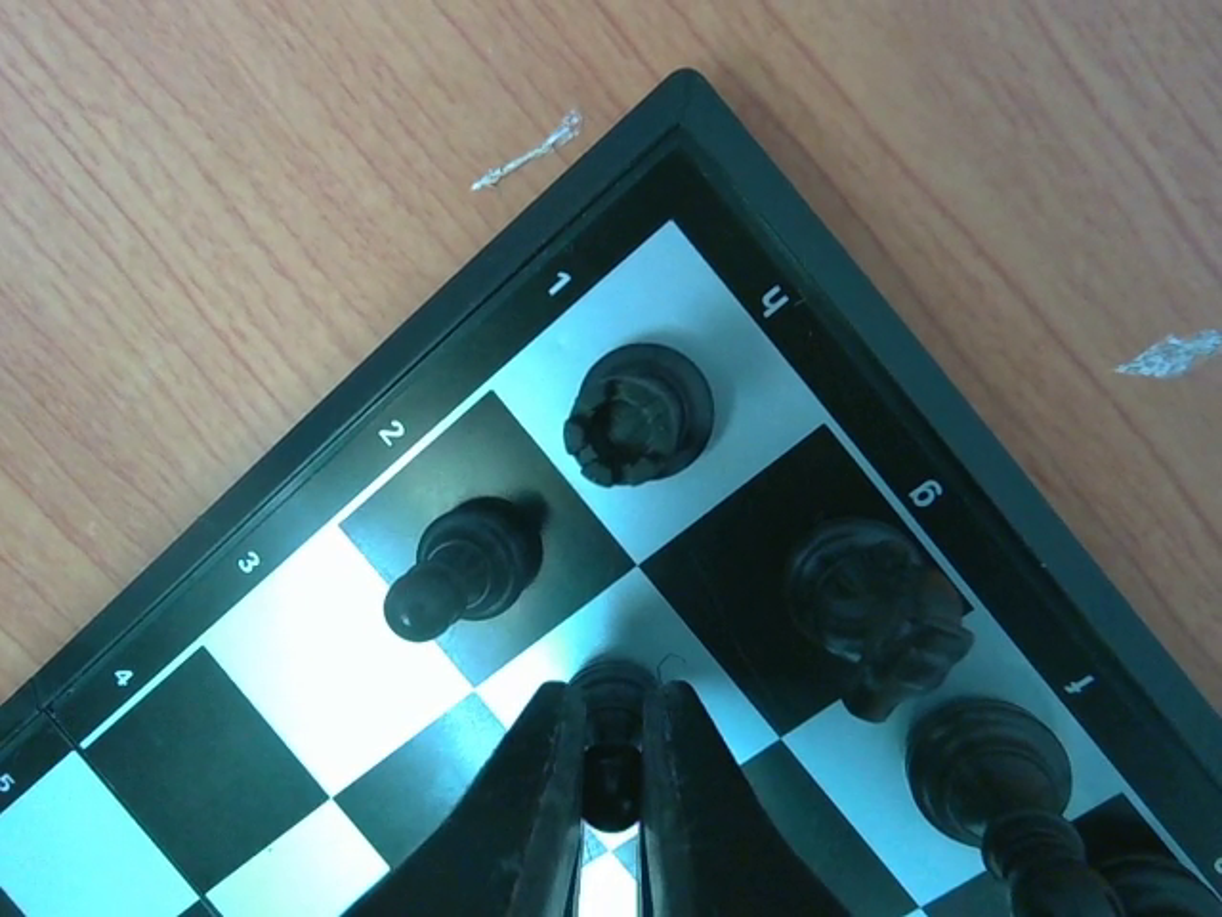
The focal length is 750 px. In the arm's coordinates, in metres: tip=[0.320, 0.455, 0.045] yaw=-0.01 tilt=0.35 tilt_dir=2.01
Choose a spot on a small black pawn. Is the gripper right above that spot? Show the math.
Small black pawn: at (611, 765)
Going straight down, the gripper lands at: (620, 722)
Gap right in the image ≈ 0.001 m
Gap up in the image ≈ 0.001 m
Image right, in the arm's axes = (cos(yaw), sin(yaw)) = (cos(-0.01), sin(-0.01)) = (1.000, -0.010)
Image up, in the arm's axes = (-sin(yaw), cos(yaw)) = (0.010, 1.000)
Move = gap right · image right + gap up · image up = 0.001 · (1.000, -0.010) + 0.001 · (0.010, 1.000) = (0.001, 0.001) m
Goal = tip + move = (0.320, 0.455) + (0.001, 0.001) = (0.321, 0.456) m
Length of the move = √(0.001² + 0.001²) = 0.001 m
Lined up (within 0.02 m)? 0.001 < 0.02, so yes
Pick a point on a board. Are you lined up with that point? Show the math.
Board: at (287, 631)
Going straight down, the gripper lands at: (620, 722)
Gap right in the image ≈ -0.052 m
Gap up in the image ≈ 0.005 m
Image right, in the arm's axes = (cos(yaw), sin(yaw)) = (cos(-0.01), sin(-0.01)) = (1.000, -0.010)
Image up, in the arm's axes = (-sin(yaw), cos(yaw)) = (0.010, 1.000)
Move = gap right · image right + gap up · image up = -0.052 · (1.000, -0.010) + 0.005 · (0.010, 1.000) = (-0.052, 0.006) m
Goal = tip + move = (0.320, 0.455) + (-0.052, 0.006) = (0.268, 0.461) m
Length of the move = √((-0.052)² + 0.006²) = 0.052 m
Lined up (within 0.02 m)? 0.052 ≥ 0.02, so no
